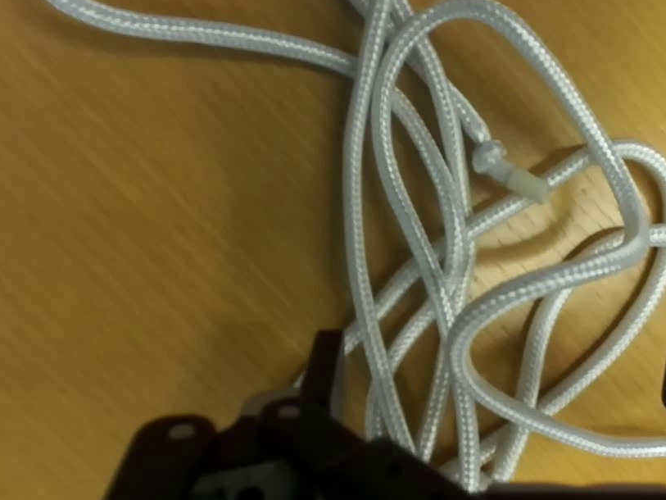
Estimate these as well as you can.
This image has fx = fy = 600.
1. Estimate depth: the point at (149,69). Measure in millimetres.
186 millimetres
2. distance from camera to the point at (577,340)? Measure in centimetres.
19.1 centimetres
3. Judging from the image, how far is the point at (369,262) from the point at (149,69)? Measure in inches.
3.4 inches
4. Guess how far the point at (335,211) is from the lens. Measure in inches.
7.4 inches
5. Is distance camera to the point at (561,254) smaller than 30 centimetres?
yes
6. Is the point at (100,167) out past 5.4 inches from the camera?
yes
